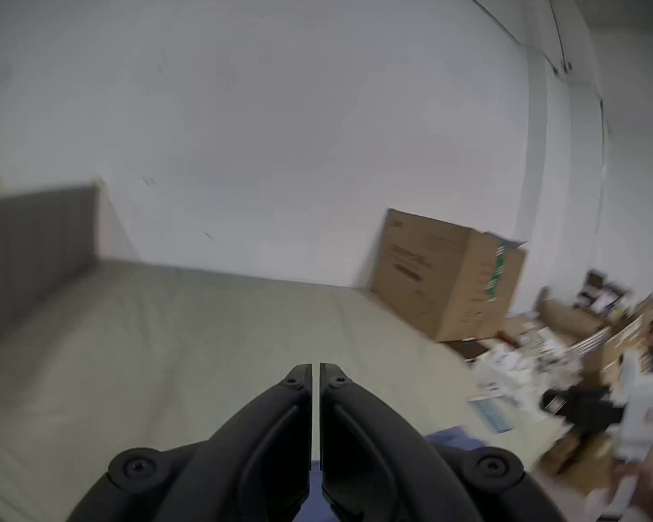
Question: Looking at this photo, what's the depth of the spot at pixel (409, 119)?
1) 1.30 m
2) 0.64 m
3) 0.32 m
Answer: 1

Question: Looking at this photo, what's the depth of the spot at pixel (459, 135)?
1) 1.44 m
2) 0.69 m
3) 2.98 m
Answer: 1

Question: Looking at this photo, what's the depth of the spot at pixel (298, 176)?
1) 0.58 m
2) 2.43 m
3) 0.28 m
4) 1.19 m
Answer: 4

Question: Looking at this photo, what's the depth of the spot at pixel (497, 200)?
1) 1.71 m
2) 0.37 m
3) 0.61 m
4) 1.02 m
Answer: 1

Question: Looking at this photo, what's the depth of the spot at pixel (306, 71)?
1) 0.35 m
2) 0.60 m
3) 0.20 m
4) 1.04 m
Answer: 4

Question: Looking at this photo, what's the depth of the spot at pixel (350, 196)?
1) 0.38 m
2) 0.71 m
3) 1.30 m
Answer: 3

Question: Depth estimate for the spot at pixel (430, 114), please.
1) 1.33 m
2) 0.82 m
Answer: 1

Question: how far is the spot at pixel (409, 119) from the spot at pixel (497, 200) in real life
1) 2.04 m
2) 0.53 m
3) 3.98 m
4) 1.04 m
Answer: 4

